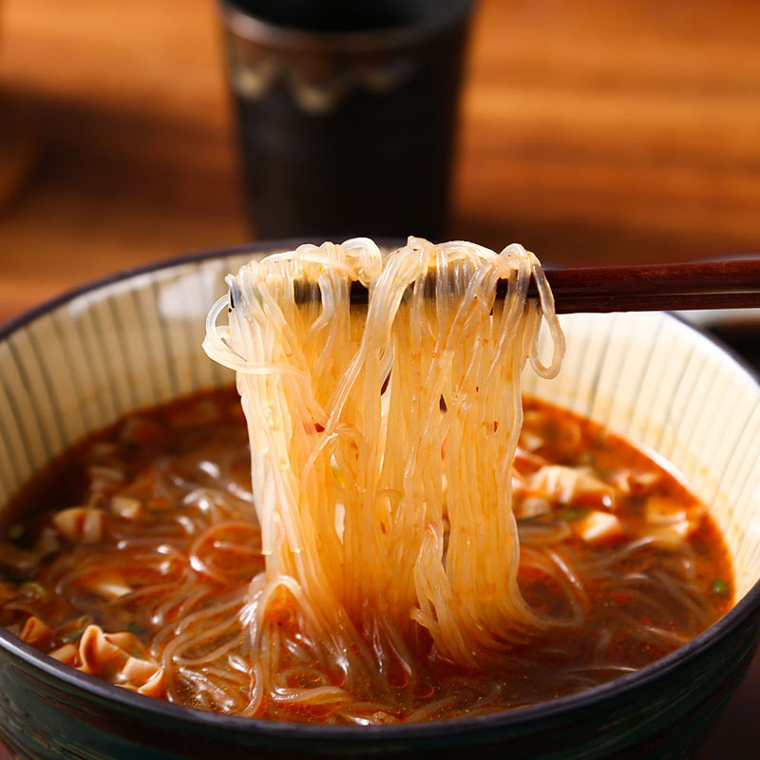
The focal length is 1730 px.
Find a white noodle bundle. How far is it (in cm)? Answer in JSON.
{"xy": [382, 450], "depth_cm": 41.2}
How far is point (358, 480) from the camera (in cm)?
40.8
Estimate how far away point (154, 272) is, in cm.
47.4
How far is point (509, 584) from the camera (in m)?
0.420
